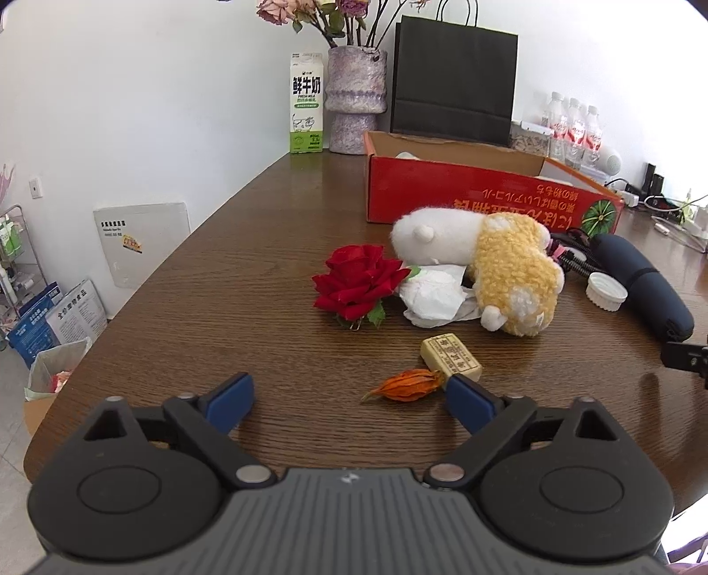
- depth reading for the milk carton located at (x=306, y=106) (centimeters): 63
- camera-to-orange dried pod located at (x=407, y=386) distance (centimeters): 16
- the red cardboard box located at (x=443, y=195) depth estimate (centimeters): 32
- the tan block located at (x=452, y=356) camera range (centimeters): 17
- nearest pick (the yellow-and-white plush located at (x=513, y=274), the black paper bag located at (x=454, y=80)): yellow-and-white plush
